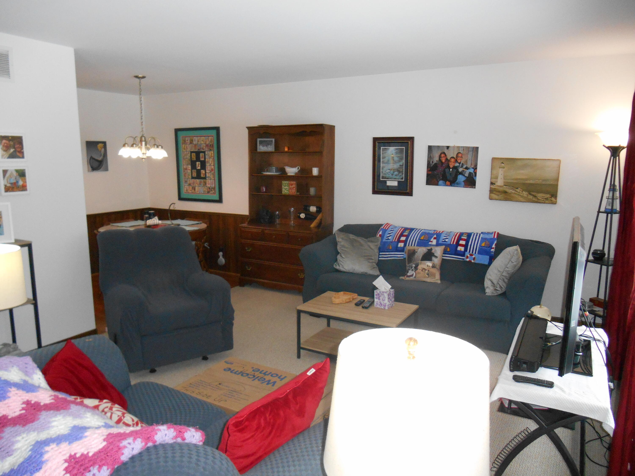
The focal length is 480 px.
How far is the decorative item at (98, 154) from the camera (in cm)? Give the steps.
Edges: (95, 141), (98, 171)
Physical span across the view ~ 40.1 cm
Span in the image = sqrt((98 - 95)**2 + (171 - 141)**2) = 30 px
Distance = focal length * physical span / span in the image = 480 * 40.1 / 30 = 641.6 cm
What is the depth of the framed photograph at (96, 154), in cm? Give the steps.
Edges: (95, 141), (98, 171)
Physical span across the view ~ 40.1 cm
Span in the image = sqrt((98 - 95)**2 + (171 - 141)**2) = 30 px
Distance = focal length * physical span / span in the image = 480 * 40.1 / 30 = 641.6 cm
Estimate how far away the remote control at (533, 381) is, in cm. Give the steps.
Edges: (512, 377), (553, 385)
Physical span across the view ~ 18.6 cm
Span in the image = sqrt((553 - 512)**2 + (385 - 377)**2) = 42 px
Distance = focal length * physical span / span in the image = 480 * 18.6 / 42 = 212.6 cm
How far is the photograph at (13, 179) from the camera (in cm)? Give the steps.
Edges: (14, 168), (14, 193)
Physical span across the view ~ 18.9 cm
Span in the image = 193 - 168 = 25 px
Distance = focal length * physical span / span in the image = 480 * 18.9 / 25 = 362.9 cm
